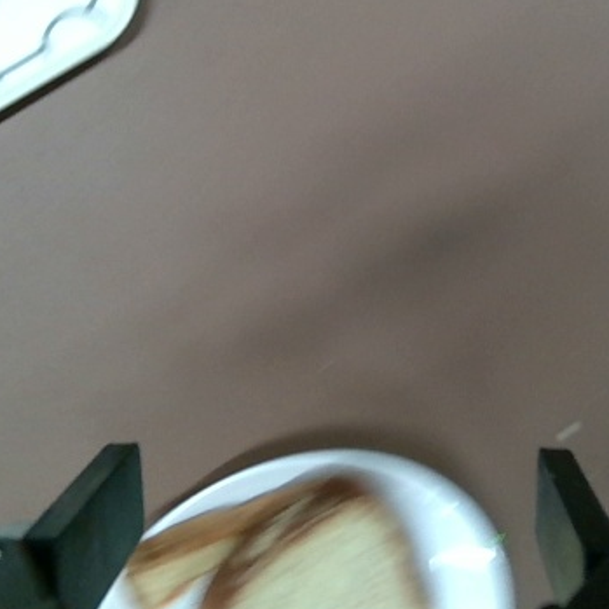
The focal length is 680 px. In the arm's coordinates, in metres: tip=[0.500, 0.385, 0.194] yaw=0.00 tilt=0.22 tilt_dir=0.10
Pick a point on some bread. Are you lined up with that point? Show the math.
Bread: at (321, 569)
Spot straight below the gripper: (282, 297)
Offset right in the picture ≈ 0.011 m
Offset up in the picture ≈ -0.120 m
Picture right, in the arm's axes = (cos(yaw), sin(yaw)) = (cos(0.00), sin(0.00)) = (1.000, 0.000)
Picture up, in the arm's axes = (-sin(yaw), cos(yaw)) = (0.000, 1.000)
Move = offset right · picture right + offset up · picture up = 0.011 · (1.000, 0.000) + (-0.120) · (0.000, 1.000) = (0.011, -0.120) m
New position = tip + move = (0.500, 0.385) + (0.011, -0.120) = (0.511, 0.265) m
Distance to move = √(0.011² + (-0.120)²) = 0.121 m
Lined up (within 0.02 m)? 0.121 ≥ 0.02, so no
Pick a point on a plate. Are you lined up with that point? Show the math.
Plate: at (458, 543)
Spot straight below the gripper: (282, 297)
Offset right in the picture ≈ 0.090 m
Offset up in the picture ≈ -0.140 m
Picture right, in the arm's axes = (cos(yaw), sin(yaw)) = (cos(0.00), sin(0.00)) = (1.000, 0.000)
Picture up, in the arm's axes = (-sin(yaw), cos(yaw)) = (0.000, 1.000)
Move = offset right · picture right + offset up · picture up = 0.090 · (1.000, 0.000) + (-0.140) · (0.000, 1.000) = (0.090, -0.140) m
New position = tip + move = (0.500, 0.385) + (0.090, -0.140) = (0.590, 0.245) m
Distance to move = √(0.090² + (-0.140)²) = 0.166 m
Lined up (within 0.02 m)? 0.166 ≥ 0.02, so no
